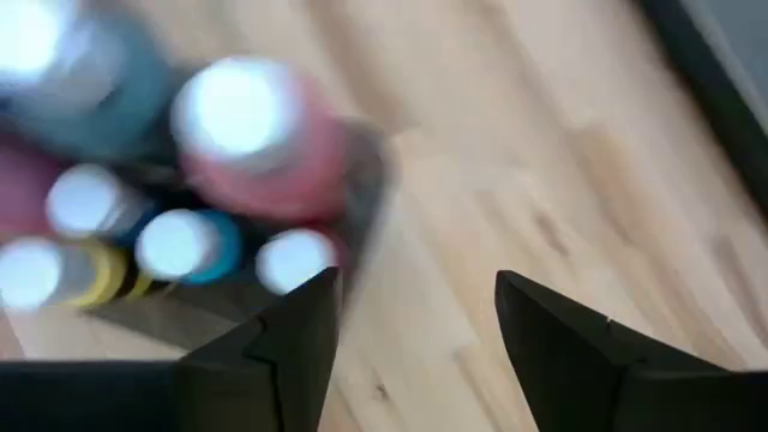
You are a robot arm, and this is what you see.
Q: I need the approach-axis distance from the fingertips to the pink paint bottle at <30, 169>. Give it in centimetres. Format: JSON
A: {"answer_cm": 6.0}
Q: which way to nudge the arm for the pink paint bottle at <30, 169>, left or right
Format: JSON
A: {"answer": "left"}
